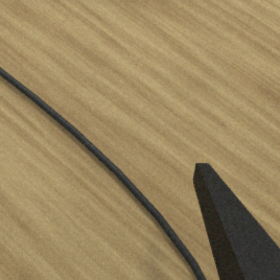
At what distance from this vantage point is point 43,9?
23.9 cm

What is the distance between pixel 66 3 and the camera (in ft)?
0.80

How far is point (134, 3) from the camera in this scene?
0.817ft

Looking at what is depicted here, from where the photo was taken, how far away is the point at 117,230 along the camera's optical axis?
0.20 meters

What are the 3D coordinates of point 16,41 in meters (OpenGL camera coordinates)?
(-0.073, 0.058, -0.229)

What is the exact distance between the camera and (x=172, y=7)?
0.827 feet

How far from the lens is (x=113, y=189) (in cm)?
21.0

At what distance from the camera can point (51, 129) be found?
21.5 cm

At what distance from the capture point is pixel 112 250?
0.20m

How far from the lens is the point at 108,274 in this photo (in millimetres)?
197
